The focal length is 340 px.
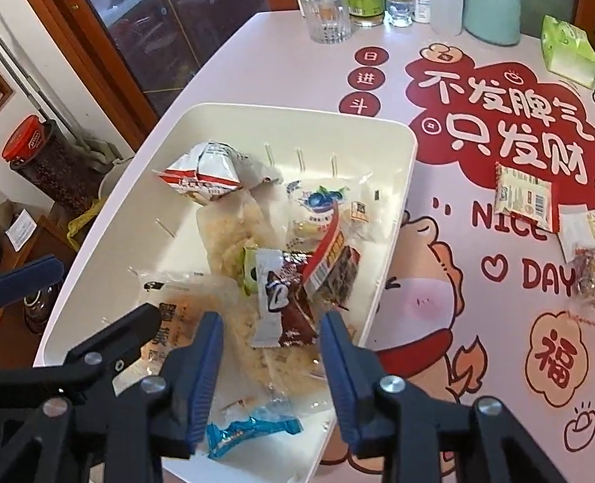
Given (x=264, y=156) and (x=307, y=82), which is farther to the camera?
(x=307, y=82)

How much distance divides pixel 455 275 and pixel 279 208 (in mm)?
190

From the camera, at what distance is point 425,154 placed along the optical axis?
35.6cm

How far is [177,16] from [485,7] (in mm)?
768

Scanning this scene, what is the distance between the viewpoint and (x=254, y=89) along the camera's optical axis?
470 millimetres

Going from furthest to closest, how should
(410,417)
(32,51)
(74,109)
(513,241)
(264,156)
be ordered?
(74,109)
(32,51)
(264,156)
(513,241)
(410,417)

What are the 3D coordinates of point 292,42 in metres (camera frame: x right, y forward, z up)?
(-0.002, 0.527, 0.357)

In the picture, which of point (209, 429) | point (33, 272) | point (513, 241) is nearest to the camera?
point (33, 272)

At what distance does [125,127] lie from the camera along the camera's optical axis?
1.15 meters

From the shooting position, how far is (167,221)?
34.3 cm

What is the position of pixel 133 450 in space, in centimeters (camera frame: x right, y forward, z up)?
(-3.3, 5.3, -4.4)

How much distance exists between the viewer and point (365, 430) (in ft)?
0.23

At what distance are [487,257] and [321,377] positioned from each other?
0.19 metres

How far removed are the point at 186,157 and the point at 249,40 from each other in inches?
15.73

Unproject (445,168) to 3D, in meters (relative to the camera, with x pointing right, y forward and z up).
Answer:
(0.166, 0.342, 0.079)

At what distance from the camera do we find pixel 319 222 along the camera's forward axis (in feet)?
0.95

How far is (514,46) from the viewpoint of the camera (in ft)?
1.45

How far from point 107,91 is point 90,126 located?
0.30m

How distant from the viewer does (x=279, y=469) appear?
0.23m

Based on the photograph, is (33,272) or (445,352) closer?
(33,272)

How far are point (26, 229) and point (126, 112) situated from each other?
2.004ft

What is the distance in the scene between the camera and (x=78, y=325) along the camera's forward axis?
0.26m
